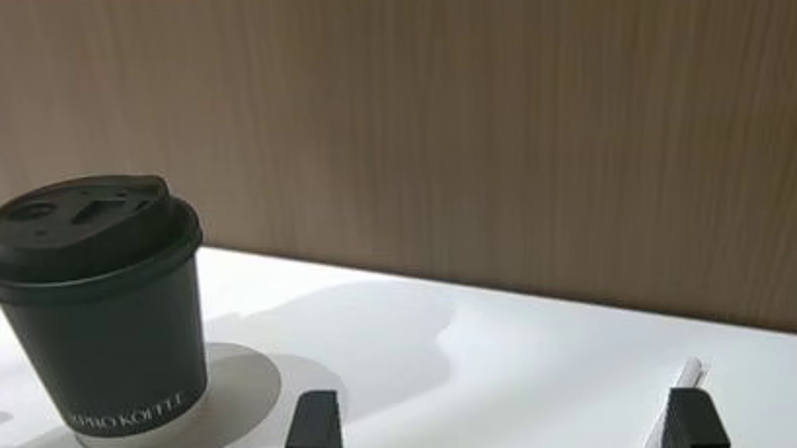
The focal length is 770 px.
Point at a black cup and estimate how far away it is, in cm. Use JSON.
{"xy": [84, 260], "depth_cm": 29.3}
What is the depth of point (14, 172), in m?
0.547
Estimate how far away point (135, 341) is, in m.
0.316
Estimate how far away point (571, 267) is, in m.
0.437
